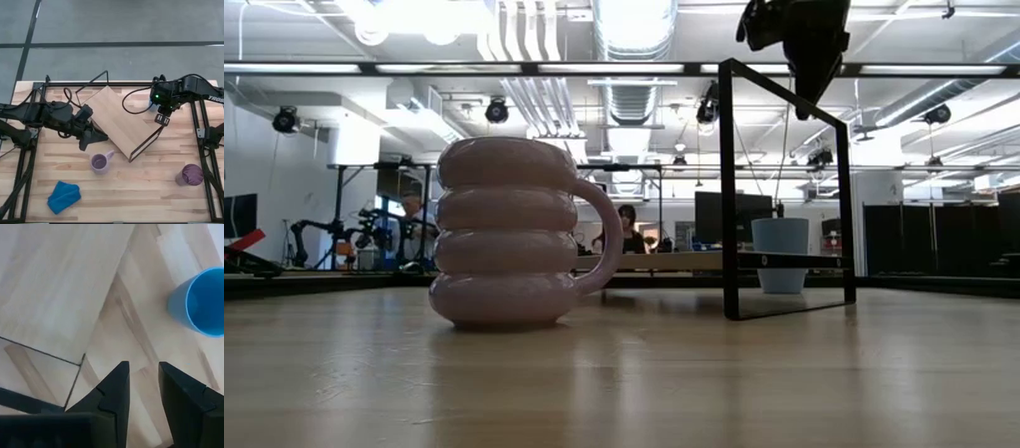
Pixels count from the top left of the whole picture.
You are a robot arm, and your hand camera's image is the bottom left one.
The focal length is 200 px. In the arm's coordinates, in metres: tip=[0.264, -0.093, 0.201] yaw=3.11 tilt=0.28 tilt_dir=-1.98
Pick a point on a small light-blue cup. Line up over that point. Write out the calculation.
Small light-blue cup: at (212, 302)
Spot straight below the gripper: (122, 334)
Offset right in the picture ≈ 0.130 m
Offset up in the picture ≈ 0.049 m
Picture right, in the arm's axes = (cos(yaw), sin(yaw)) = (cos(3.11), sin(3.11)) = (-1.000, 0.032)
Picture up, in the arm's axes = (-sin(yaw), cos(yaw)) = (-0.032, -1.000)
Move = offset right * picture right + offset up * picture up = 0.130 * (-1.000, 0.032) + 0.049 * (-0.032, -1.000) = (-0.132, -0.045) m
Target = tip + move = (0.264, -0.093) + (-0.132, -0.045) = (0.132, -0.138) m
Length of the move = sqrt((-0.132)^2 + (-0.045)^2) = 0.139 m
Lined up to begin with (within 0.02 m)? 0.139 >= 0.02, so no
